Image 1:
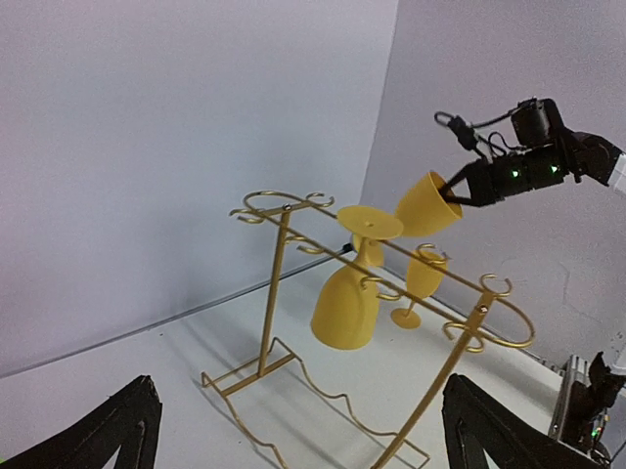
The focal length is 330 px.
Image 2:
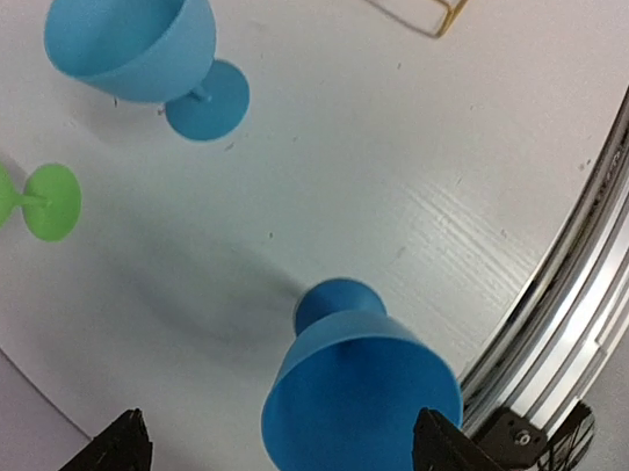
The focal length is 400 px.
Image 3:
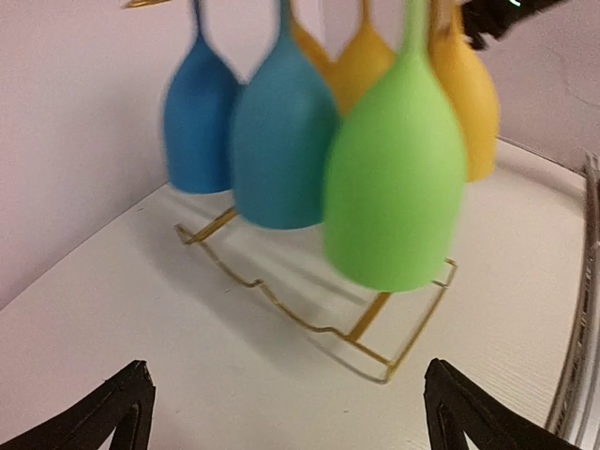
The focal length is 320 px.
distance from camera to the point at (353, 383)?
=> 29.6 centimeters
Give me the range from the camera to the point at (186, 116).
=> 21.1 centimeters
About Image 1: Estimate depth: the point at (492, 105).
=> 65.7 centimeters
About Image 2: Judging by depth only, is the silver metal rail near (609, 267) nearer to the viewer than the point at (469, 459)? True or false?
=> false
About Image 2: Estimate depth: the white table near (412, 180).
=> 31.1 centimeters
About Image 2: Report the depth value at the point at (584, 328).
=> 30.1 centimeters
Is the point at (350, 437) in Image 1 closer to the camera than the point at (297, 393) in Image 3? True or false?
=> false
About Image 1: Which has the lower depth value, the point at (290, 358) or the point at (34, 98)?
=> the point at (34, 98)
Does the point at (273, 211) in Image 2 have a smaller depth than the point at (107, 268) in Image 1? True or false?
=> true
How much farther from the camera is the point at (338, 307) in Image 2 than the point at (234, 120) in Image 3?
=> 11.6 centimeters
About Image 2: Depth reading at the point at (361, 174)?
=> 31.2 centimeters
